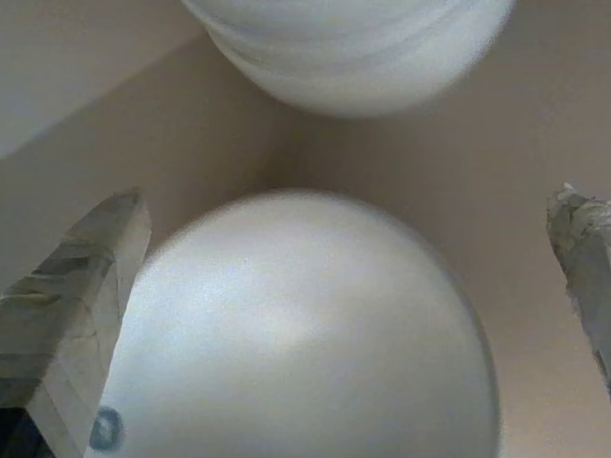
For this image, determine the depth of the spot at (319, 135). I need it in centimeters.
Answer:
Approximately 24.8 cm.
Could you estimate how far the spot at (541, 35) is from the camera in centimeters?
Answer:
Approximately 22.4 cm.
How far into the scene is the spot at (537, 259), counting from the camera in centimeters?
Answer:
Approximately 19.4 cm.
